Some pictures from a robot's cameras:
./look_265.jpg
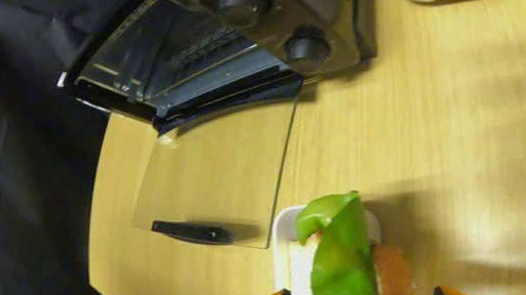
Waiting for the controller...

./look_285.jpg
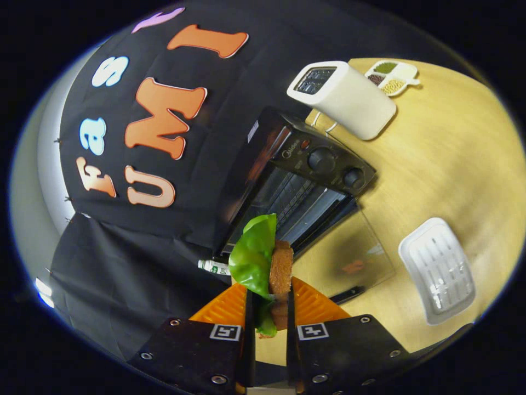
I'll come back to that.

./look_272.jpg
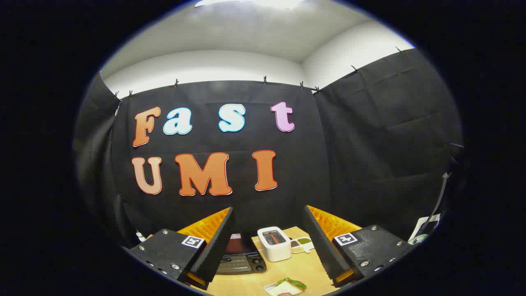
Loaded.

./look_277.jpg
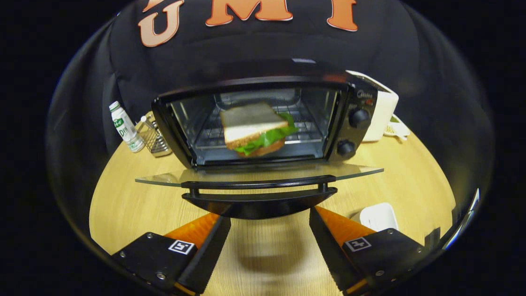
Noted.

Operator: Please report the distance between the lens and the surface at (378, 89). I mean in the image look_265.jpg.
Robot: Approx. 10.6 inches
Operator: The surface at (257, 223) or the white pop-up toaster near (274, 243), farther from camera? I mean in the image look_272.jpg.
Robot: The surface at (257, 223)
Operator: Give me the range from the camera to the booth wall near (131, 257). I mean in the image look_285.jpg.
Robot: Approx. 31.6 inches
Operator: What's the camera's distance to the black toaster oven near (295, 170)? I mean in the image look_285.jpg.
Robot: Approx. 8.5 inches
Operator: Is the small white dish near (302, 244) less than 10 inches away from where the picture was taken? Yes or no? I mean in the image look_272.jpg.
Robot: No
